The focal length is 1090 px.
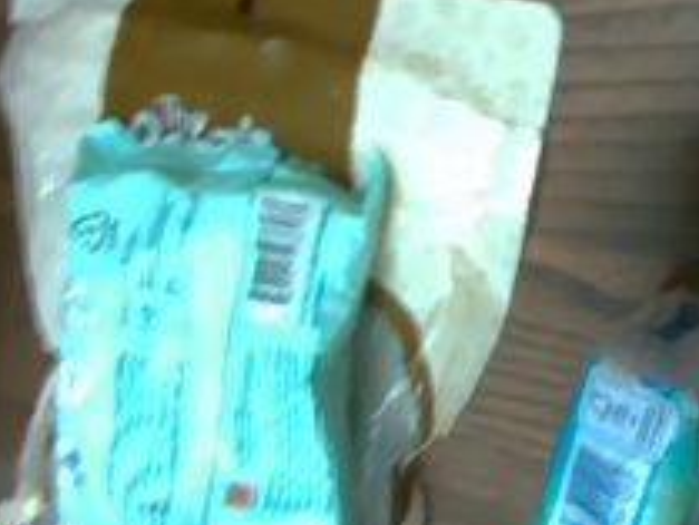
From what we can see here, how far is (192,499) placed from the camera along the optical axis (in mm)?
265

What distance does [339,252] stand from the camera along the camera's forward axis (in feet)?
0.817

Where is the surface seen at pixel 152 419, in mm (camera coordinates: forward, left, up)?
(266, 44, -37)

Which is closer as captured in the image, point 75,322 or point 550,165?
point 550,165

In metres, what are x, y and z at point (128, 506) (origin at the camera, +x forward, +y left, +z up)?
(0.271, 0.050, -0.058)

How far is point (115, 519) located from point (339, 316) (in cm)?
7.4

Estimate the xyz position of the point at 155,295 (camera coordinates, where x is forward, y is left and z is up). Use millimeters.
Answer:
(266, 43, -8)

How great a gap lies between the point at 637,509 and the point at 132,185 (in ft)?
0.466

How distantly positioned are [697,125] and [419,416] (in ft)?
0.323

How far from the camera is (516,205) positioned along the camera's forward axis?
0.813 ft

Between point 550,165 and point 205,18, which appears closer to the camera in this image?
point 550,165

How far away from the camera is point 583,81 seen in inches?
9.43

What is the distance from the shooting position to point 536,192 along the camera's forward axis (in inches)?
9.93

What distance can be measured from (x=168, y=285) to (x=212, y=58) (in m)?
0.056

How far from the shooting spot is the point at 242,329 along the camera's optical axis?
0.260 m

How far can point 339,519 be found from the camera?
258mm

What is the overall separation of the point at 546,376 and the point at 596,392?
6.6 cm

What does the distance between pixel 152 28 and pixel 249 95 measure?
0.033 meters

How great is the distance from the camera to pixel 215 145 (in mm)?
279

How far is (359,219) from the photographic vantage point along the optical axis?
25.0 cm
